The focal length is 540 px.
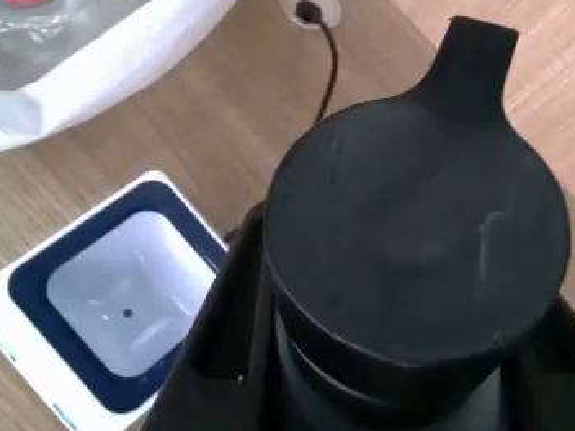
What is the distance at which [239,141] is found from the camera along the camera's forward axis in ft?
1.283

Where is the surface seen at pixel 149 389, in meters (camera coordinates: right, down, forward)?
(-0.064, 0.081, 0.250)

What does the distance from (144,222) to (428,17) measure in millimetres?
328

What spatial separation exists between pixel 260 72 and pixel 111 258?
0.697ft

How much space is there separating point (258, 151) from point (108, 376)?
0.653ft

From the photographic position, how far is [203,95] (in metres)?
0.395

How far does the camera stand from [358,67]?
45.7cm

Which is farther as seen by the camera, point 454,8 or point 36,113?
point 454,8

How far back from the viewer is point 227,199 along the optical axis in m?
0.371

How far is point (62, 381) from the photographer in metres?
0.247

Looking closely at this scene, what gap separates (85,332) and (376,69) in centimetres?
32.6

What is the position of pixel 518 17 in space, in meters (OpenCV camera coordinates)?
(0.183, -0.157, 0.418)

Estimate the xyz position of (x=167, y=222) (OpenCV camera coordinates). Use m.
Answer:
(-0.061, 0.004, 0.280)

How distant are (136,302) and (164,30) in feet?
0.523

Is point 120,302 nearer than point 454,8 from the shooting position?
Yes

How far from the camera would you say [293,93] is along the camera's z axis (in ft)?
1.390

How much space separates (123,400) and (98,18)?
24.9 cm

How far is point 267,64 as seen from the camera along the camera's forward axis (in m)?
0.425

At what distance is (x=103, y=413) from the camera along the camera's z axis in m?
0.240

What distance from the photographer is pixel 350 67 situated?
45.4 centimetres
